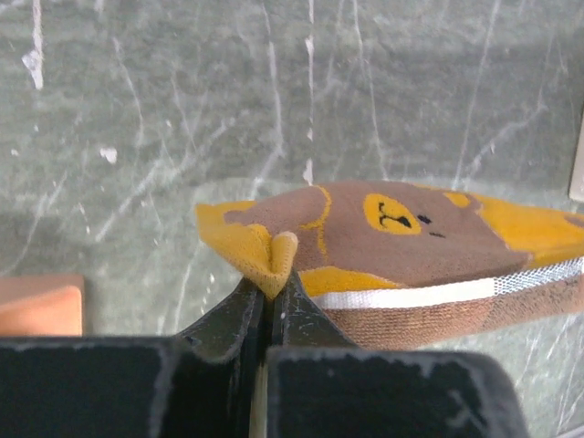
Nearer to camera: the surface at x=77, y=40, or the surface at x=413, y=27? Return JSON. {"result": "surface at x=77, y=40"}
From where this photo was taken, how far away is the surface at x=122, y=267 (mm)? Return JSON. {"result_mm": 326}
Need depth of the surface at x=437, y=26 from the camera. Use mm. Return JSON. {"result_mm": 435}
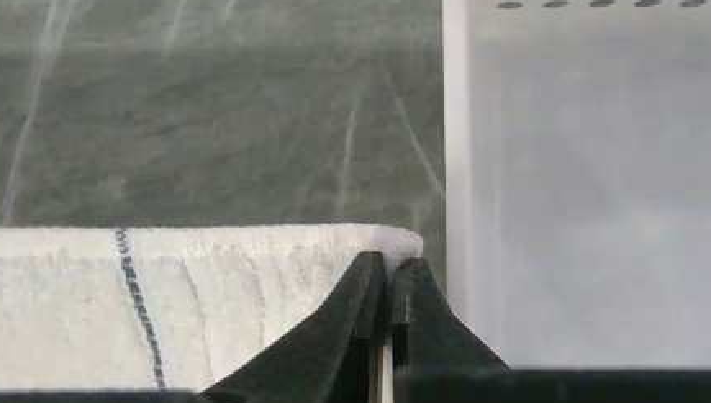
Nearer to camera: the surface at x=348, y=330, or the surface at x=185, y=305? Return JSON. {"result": "surface at x=348, y=330"}
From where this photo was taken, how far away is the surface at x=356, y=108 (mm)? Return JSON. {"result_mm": 248}
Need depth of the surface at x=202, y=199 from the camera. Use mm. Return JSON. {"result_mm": 251}
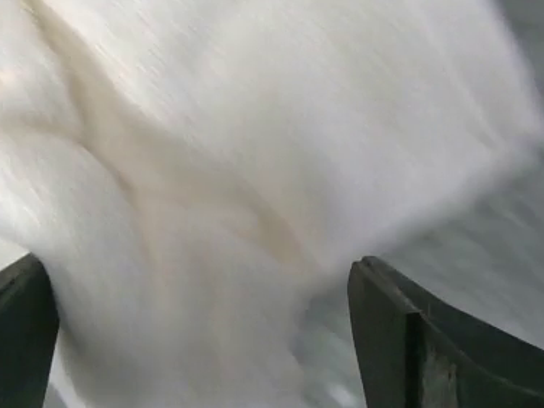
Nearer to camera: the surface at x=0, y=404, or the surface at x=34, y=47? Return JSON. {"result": "surface at x=0, y=404"}
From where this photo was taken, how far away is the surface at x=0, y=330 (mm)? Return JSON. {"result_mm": 104}
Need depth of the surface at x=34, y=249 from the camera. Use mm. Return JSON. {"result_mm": 133}
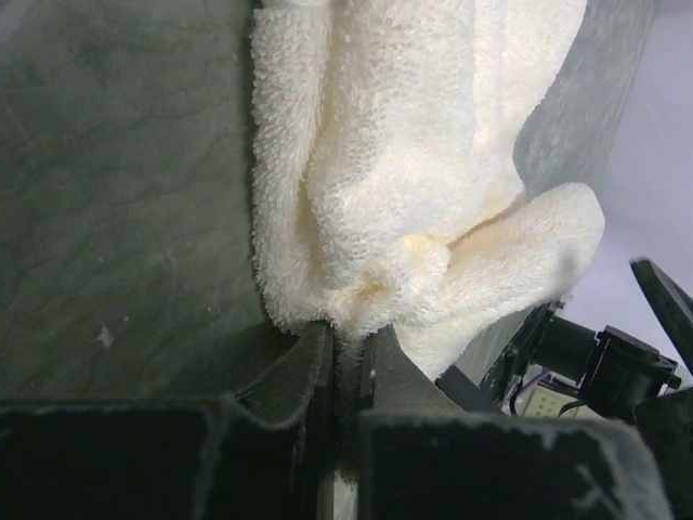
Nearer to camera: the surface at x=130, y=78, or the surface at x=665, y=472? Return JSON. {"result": "surface at x=130, y=78"}
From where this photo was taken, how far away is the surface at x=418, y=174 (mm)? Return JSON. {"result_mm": 127}
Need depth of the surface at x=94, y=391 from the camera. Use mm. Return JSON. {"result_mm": 95}
